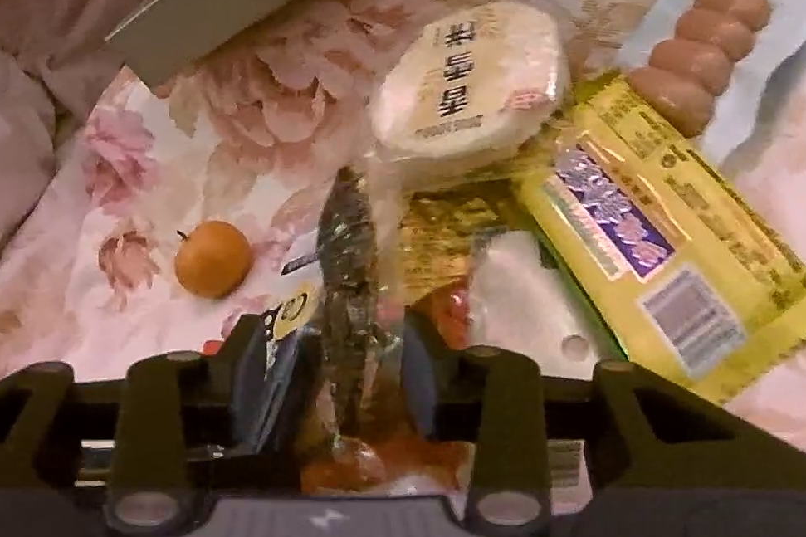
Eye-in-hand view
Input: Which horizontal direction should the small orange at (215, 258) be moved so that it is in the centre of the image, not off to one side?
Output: Right
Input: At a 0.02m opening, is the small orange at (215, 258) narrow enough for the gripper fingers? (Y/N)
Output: N
